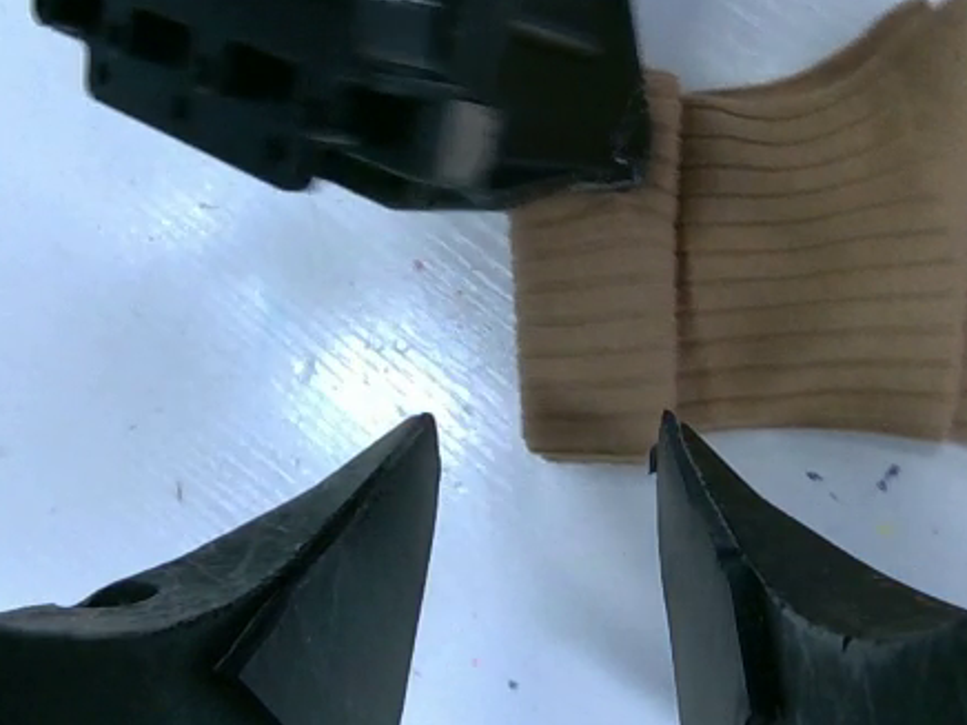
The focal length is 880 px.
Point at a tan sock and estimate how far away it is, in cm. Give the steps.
Location: (928, 238)
Endpoints: (883, 431), (935, 6)
Size in the image = √((935 - 883)² + (431 - 6)²) = 428 px
Real size ≈ 8.8 cm
Depth = focal length × real size / size in the image = 880 × 8.8 / 428 = 18.1 cm
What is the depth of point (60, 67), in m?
0.217
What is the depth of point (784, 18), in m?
0.192
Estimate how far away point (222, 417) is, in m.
0.211
